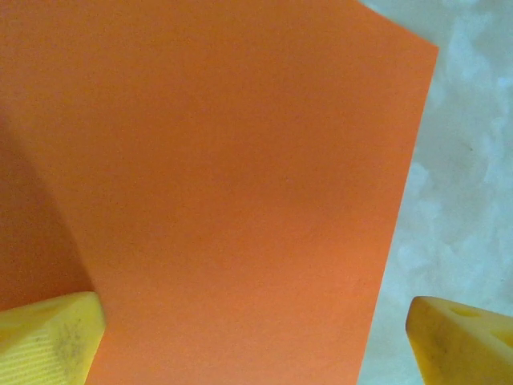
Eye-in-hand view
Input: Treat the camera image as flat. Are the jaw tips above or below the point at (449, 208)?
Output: Below
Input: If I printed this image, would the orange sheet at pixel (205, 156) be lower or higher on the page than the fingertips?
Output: Higher
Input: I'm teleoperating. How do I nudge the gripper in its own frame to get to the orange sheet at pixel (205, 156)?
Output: Left: 0.016 m, up: 0.039 m and forward: 0.027 m
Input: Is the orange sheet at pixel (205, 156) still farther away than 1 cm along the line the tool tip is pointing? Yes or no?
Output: Yes
